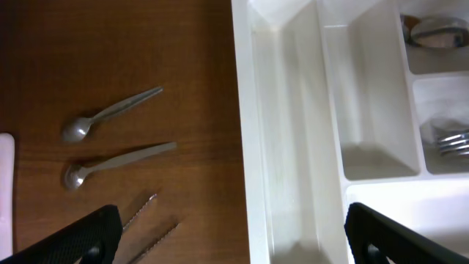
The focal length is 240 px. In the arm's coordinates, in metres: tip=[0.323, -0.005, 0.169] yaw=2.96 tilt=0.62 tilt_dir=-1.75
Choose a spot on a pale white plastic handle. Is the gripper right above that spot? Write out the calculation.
Pale white plastic handle: pixel (7, 141)
Where the gripper would land: (234, 187)
Error right in the picture ~ -0.261 m
Error up in the picture ~ 0.048 m
Picture right, in the arm's axes = (cos(yaw), sin(yaw)) = (cos(2.96), sin(2.96)) = (-0.984, 0.181)
Picture up, in the arm's axes = (-sin(yaw), cos(yaw)) = (-0.181, -0.984)
Move = error right * picture right + error up * picture up = -0.261 * (-0.984, 0.181) + 0.048 * (-0.181, -0.984) = (0.248, -0.094) m
Target = tip + move = (0.323, -0.005) + (0.248, -0.094) = (0.571, -0.099) m
Length of the move = sqrt(0.248**2 + (-0.094)**2) = 0.265 m
Lined up (within 0.02 m)? 0.265 >= 0.02, so no
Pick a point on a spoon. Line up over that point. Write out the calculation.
Spoon: pixel (74, 133)
Where the gripper would land: (234, 187)
Error right in the picture ~ -0.186 m
Error up in the picture ~ 0.058 m
Picture right, in the arm's axes = (cos(yaw), sin(yaw)) = (cos(2.96), sin(2.96)) = (-0.984, 0.181)
Picture up, in the arm's axes = (-sin(yaw), cos(yaw)) = (-0.181, -0.984)
Move = error right * picture right + error up * picture up = -0.186 * (-0.984, 0.181) + 0.058 * (-0.181, -0.984) = (0.173, -0.091) m
Target = tip + move = (0.323, -0.005) + (0.173, -0.091) = (0.496, -0.096) m
Length of the move = sqrt(0.173**2 + (-0.091)**2) = 0.195 m
Lined up already (within 0.02 m)? 0.195 >= 0.02, so no
